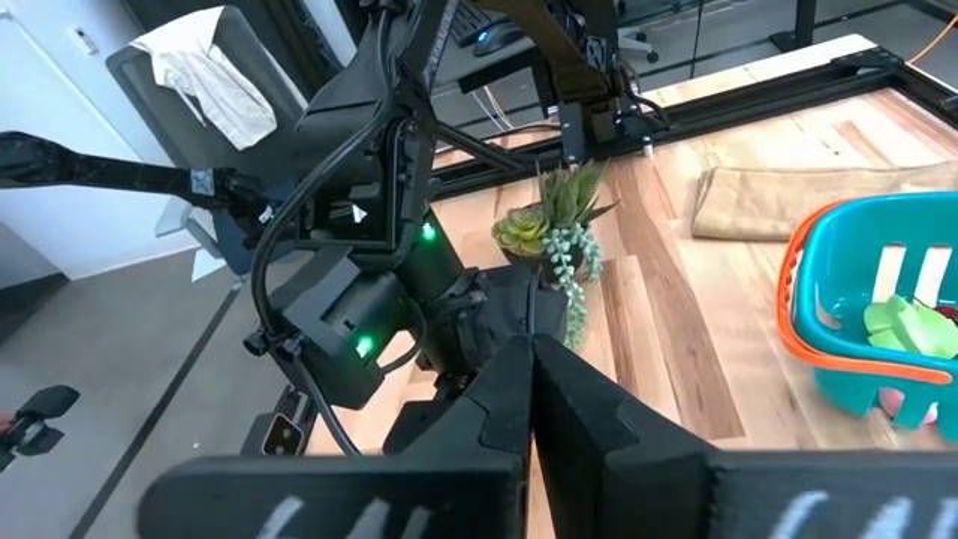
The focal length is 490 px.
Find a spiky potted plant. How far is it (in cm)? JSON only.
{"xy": [544, 237], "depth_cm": 51.5}
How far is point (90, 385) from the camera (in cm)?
239.0
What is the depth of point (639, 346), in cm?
46.0
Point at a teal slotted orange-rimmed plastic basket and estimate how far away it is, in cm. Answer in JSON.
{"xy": [846, 232], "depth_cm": 37.9}
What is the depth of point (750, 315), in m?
0.445
